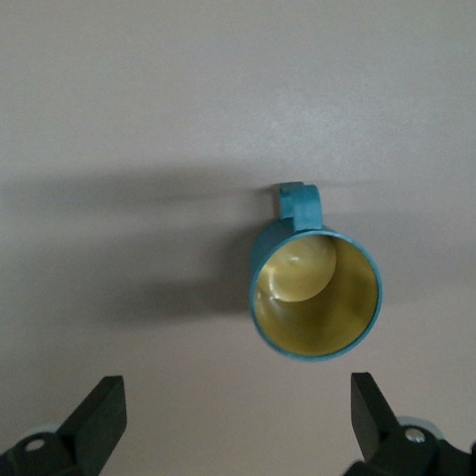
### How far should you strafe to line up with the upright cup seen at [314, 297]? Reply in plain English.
Roughly 54 millimeters to the right.

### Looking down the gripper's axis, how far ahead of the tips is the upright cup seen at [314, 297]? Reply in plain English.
Close to 156 millimeters.

